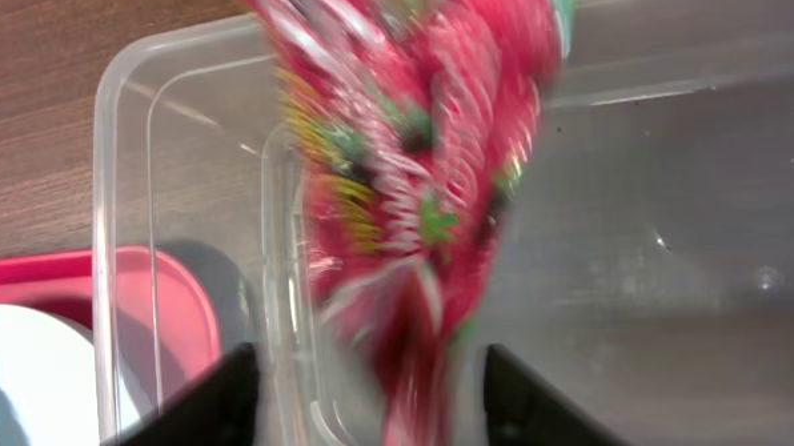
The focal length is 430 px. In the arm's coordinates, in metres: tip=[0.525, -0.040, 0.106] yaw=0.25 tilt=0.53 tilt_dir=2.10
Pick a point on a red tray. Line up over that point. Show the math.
Red tray: at (44, 281)
Where the gripper would land: (408, 298)
Gap right in the picture ≈ -0.205 m
Gap up in the picture ≈ 0.003 m
Picture right, in the arm's axes = (cos(yaw), sin(yaw)) = (cos(0.25), sin(0.25)) = (0.969, 0.247)
Picture up, in the arm's axes = (-sin(yaw), cos(yaw)) = (-0.247, 0.969)
Move = gap right * picture right + gap up * picture up = -0.205 * (0.969, 0.247) + 0.003 * (-0.247, 0.969) = (-0.199, -0.048) m
Goal = tip + move = (0.525, -0.040) + (-0.199, -0.048) = (0.326, -0.088) m
Length of the move = sqrt((-0.199)^2 + (-0.048)^2) = 0.205 m
Already lined up (within 0.02 m)? 0.205 >= 0.02, so no
